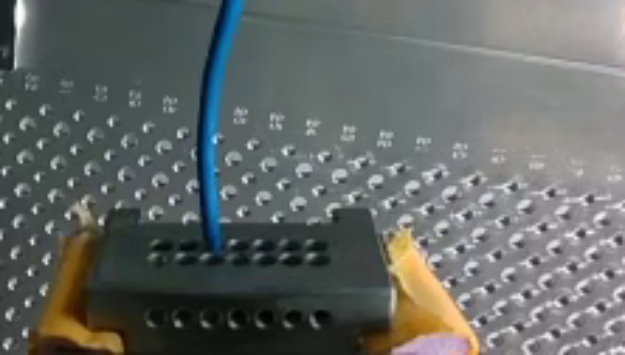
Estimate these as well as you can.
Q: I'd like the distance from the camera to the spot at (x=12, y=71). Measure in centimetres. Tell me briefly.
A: Roughly 45.9 centimeters from the viewpoint.
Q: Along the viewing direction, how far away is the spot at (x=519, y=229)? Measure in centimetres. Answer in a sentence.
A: The camera is 47.8 centimeters from the spot at (x=519, y=229).
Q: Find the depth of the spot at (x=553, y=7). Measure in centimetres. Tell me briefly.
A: 44.3 centimeters, roughly.
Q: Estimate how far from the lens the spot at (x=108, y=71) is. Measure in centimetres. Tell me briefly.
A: Close to 45.8 centimeters.
